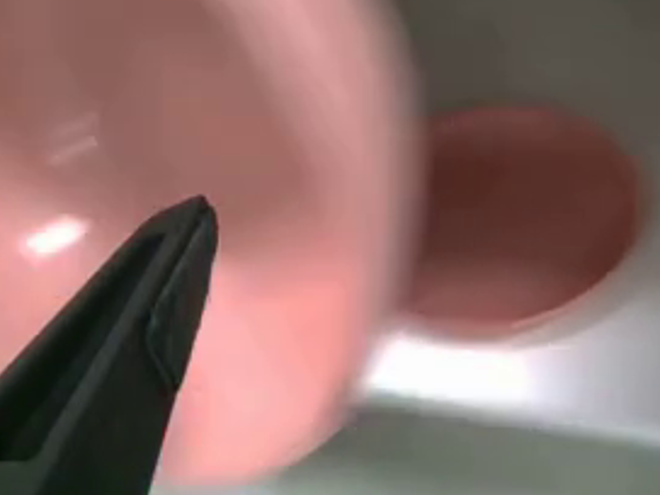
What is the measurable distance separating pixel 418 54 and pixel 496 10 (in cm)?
6.3

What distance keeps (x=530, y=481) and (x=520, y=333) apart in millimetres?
290

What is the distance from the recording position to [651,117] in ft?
1.382

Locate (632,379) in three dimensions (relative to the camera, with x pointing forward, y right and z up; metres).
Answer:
(0.335, 0.134, -0.059)

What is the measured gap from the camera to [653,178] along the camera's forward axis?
0.395 m

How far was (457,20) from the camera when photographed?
1.714 ft

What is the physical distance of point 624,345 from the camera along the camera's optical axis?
0.345 m

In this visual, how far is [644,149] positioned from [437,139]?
0.113m

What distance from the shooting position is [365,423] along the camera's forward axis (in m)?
0.672

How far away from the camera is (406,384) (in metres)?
0.369

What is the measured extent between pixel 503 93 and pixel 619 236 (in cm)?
14.4

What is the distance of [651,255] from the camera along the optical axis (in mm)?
369

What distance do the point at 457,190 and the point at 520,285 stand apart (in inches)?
2.86

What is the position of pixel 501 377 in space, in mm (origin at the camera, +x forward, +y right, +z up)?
(356, 79, -60)

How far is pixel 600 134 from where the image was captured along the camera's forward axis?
398 mm

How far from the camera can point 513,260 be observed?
0.376 metres

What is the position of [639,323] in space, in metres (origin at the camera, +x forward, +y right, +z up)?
(0.349, 0.143, -0.036)
